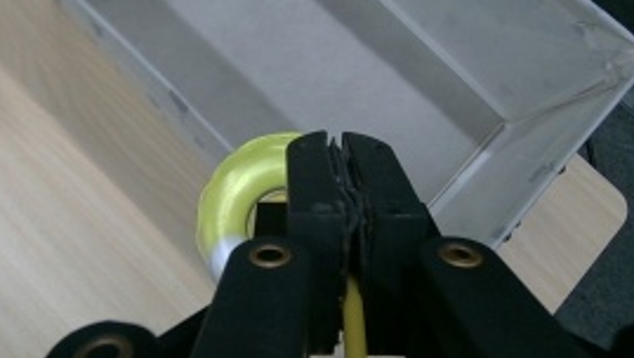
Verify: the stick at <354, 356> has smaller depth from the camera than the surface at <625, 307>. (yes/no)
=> Yes
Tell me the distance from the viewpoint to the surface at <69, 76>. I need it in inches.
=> Roughly 20.5 in
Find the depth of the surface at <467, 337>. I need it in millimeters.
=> Roughly 59 mm
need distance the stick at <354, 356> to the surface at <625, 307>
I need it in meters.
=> Roughly 1.345 m
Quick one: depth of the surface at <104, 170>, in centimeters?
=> Roughly 50.9 cm
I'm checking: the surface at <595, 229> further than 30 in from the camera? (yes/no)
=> No
